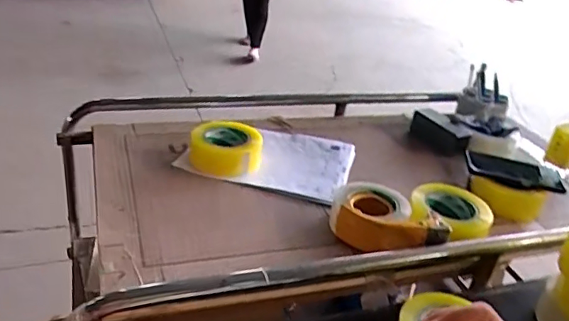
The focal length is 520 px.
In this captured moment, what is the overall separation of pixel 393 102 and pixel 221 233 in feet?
2.216

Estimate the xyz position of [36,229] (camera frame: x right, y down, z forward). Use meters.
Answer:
(-0.957, 0.264, 2.017)

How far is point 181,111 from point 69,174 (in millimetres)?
279

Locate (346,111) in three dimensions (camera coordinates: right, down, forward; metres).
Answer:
(0.145, -0.115, 1.222)

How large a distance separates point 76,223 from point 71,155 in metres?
0.167

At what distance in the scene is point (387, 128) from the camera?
118.1cm

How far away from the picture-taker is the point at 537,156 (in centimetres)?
115.1

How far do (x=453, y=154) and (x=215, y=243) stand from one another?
571mm

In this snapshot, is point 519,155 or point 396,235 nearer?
point 396,235

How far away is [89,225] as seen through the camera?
46.76 inches

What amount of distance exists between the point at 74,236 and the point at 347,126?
25.28 inches

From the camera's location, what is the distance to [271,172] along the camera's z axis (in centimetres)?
93.6

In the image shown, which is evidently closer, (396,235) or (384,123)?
(396,235)

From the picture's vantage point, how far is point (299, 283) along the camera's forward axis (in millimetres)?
666

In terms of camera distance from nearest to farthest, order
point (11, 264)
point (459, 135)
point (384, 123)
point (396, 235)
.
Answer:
point (396, 235), point (459, 135), point (384, 123), point (11, 264)

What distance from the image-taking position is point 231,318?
26.57 inches

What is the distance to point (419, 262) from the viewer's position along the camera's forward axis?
2.375 ft

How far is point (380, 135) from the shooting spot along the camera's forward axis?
1.157 m

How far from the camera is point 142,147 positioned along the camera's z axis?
99.9cm

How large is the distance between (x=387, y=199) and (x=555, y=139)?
0.446 meters

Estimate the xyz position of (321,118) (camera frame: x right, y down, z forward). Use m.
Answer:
(0.084, -0.094, 1.184)

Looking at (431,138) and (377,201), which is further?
(431,138)

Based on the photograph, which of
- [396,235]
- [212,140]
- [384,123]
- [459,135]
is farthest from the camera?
[384,123]
